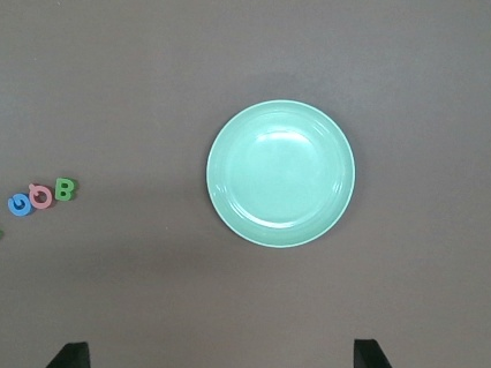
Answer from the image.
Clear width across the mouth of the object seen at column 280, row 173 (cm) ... 18.5
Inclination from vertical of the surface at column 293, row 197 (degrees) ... 89
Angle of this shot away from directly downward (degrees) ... 7
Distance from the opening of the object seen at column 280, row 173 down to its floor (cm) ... 1.9
